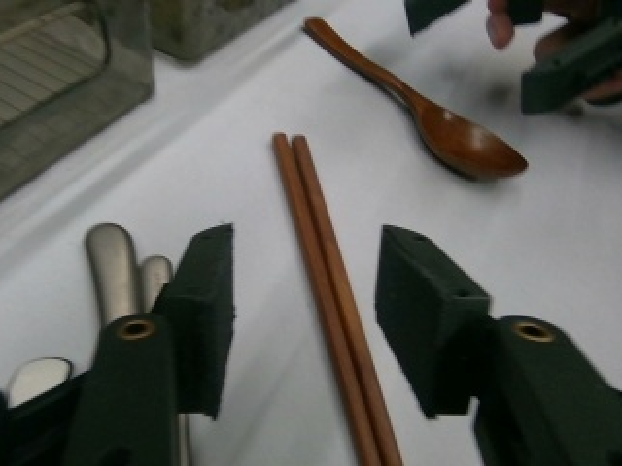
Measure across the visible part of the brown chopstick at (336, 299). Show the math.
True size ≈ 1.4 cm
Edge pixels: (317, 305), (351, 295)
Size in the image = √((351 - 317)² + (305 - 295)²) = 35 px
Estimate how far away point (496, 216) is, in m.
0.21
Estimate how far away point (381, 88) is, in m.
0.27
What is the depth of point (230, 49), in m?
0.27
